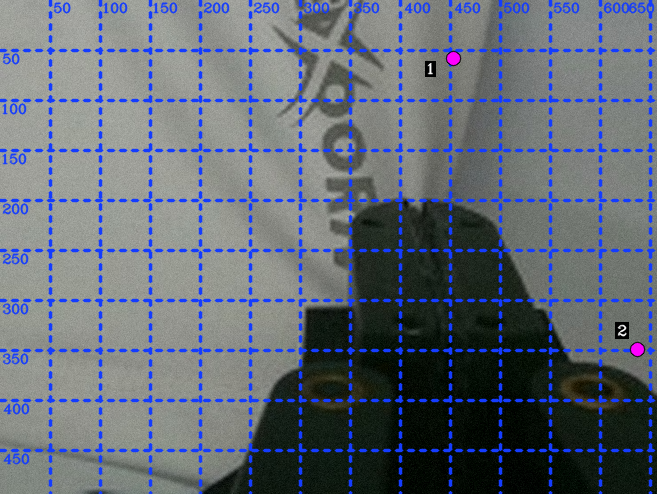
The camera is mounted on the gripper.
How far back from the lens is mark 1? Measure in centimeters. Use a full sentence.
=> Mark 1 is at a depth of 13.6 centimeters.
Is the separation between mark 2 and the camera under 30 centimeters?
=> yes
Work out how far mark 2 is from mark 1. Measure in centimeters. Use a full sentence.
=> The real-world distance between mark 2 and mark 1 is approximately 5.9 centimeters.
